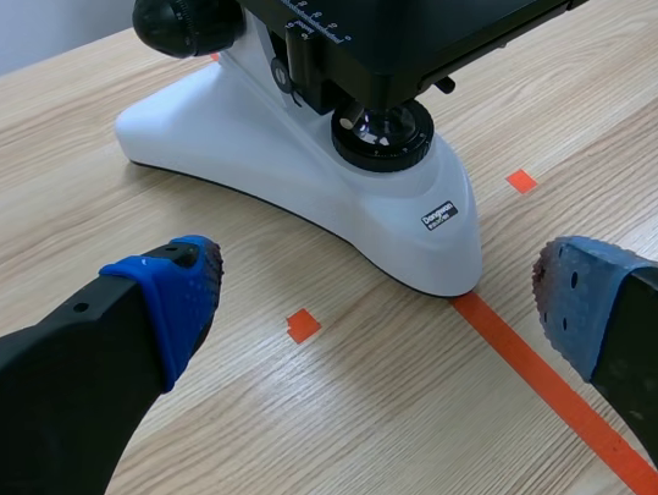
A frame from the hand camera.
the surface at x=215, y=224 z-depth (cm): 36.7
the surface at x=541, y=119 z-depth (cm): 42.8
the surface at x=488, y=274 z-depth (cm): 34.0
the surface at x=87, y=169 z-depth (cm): 40.1
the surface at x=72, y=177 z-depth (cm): 39.6
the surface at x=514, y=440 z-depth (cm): 27.6
